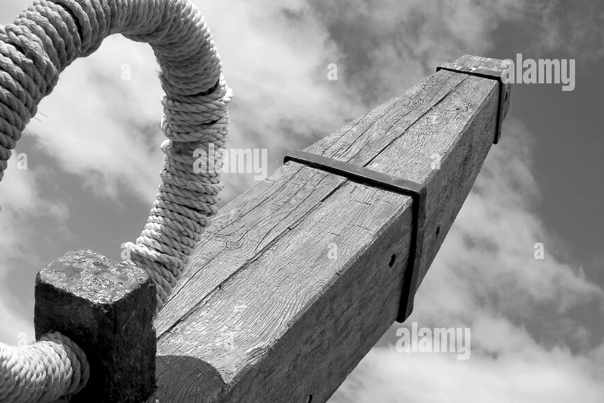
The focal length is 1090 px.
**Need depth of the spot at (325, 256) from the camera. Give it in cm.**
169.5 centimetres

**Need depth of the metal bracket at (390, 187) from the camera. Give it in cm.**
191.7 centimetres

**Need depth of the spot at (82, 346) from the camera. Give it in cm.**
133.8 centimetres

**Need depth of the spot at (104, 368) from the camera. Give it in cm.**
132.1 centimetres

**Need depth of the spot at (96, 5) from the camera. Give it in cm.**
123.7 centimetres

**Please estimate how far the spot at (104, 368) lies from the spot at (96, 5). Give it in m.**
0.434 metres

